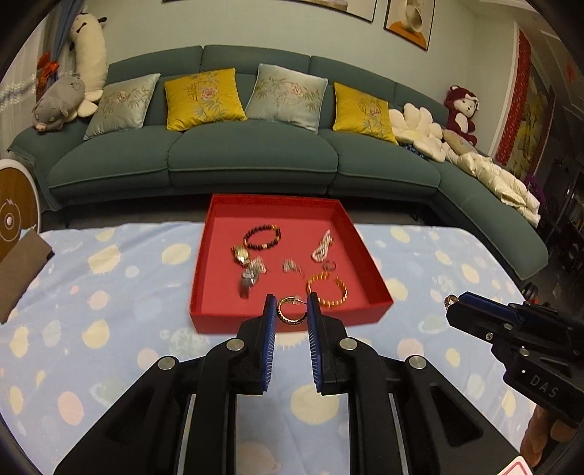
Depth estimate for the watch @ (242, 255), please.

0.331 meters

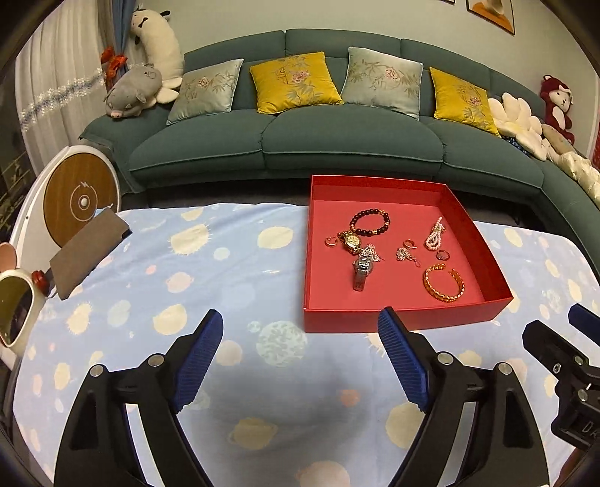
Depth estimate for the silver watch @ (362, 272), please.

0.253 meters

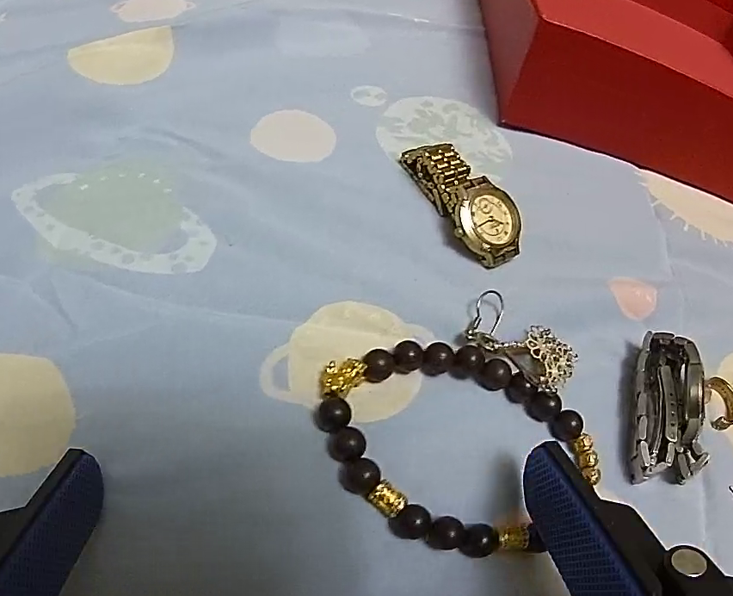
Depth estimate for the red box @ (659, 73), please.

0.165 meters

